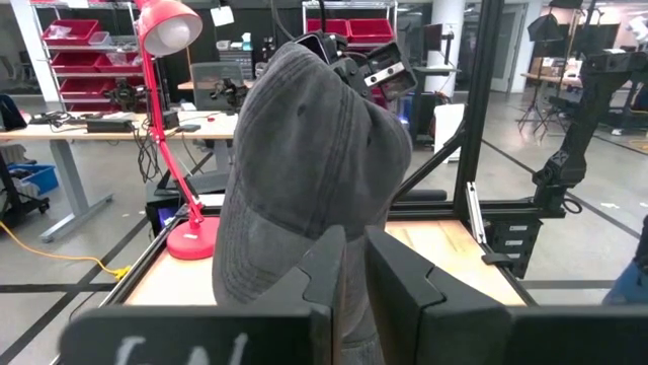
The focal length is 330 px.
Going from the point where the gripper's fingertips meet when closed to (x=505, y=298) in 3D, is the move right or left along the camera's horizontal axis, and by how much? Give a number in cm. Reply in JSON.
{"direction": "right", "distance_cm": 31.7}

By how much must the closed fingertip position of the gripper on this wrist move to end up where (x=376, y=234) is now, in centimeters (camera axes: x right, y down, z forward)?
(0.5, -0.5, -1.2)

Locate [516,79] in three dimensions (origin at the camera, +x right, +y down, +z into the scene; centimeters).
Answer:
(285.4, -159.0, 488.0)

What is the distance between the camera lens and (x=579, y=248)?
7.629 feet

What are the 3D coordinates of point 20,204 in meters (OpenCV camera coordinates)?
(-2.469, 0.151, 2.618)

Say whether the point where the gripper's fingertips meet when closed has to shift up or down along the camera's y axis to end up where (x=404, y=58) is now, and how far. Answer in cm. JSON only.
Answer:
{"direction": "up", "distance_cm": 15.4}

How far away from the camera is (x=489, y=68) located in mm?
704

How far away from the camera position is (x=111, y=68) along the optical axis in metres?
3.50

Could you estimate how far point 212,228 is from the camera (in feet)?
2.53

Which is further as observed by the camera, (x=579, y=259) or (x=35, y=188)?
(x=35, y=188)

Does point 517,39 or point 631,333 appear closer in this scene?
point 631,333

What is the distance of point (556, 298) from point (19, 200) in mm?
3894

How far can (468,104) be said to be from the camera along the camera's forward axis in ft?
2.46

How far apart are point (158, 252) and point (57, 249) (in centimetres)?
218.6

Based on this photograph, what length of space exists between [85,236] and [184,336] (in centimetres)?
302.5

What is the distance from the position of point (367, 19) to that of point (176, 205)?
3083 millimetres

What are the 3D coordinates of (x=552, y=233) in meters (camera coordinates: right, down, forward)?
(1.742, 0.371, 2.508)

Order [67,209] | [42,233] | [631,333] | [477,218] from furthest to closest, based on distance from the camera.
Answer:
[67,209], [42,233], [477,218], [631,333]

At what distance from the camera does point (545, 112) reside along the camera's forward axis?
4.55 m

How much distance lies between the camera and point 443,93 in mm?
3796

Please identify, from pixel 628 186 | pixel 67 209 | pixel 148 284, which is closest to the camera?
pixel 148 284

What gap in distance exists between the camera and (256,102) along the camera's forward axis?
211 mm

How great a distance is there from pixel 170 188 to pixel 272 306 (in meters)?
1.51

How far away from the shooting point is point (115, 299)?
0.59 m

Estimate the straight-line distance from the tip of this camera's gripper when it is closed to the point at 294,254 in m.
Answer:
0.13

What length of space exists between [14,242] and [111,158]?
71.06 inches

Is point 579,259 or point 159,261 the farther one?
point 579,259
